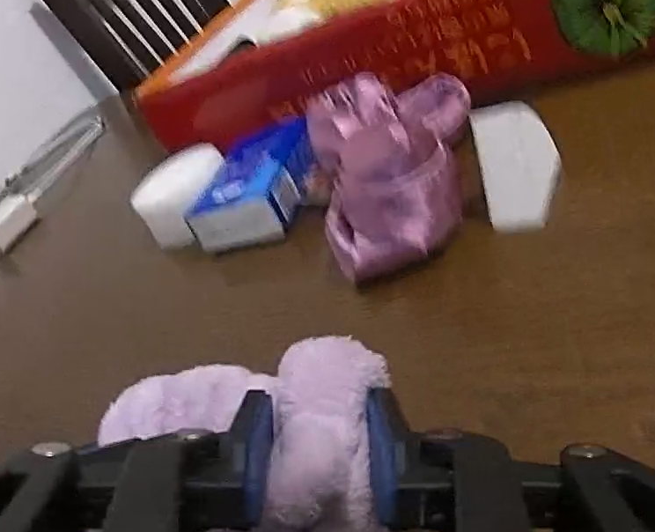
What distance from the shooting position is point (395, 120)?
24.8 centimetres

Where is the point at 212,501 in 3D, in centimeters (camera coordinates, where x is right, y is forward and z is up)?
(-1.8, 9.7, -3.7)

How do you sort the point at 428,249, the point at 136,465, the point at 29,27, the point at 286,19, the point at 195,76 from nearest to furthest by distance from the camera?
the point at 136,465
the point at 428,249
the point at 195,76
the point at 286,19
the point at 29,27

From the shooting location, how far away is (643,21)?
0.261 meters

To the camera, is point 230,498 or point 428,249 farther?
point 428,249

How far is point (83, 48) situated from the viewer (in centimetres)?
92.1

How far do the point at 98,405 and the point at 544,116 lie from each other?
24.5cm

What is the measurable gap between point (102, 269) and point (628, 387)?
1.088 feet

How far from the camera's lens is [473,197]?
26.7 cm

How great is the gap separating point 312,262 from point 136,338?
9.9 cm

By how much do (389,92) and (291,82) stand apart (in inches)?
2.69

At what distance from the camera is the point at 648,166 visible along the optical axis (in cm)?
22.5

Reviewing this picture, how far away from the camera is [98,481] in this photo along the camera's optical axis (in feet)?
0.297

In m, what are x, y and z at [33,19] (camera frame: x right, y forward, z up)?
(-0.463, 0.906, 0.386)

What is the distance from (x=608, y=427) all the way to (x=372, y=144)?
0.452 ft

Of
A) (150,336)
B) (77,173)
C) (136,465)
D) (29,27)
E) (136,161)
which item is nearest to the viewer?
(136,465)

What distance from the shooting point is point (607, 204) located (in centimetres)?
22.2

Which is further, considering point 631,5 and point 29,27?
point 29,27

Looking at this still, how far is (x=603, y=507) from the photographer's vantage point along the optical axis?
2.88 inches

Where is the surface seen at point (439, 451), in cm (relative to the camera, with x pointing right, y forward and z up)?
(1.8, 10.2, -3.0)

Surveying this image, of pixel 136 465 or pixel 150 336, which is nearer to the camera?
pixel 136 465

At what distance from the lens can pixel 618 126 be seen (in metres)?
0.254

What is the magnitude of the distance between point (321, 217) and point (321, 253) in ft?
0.100
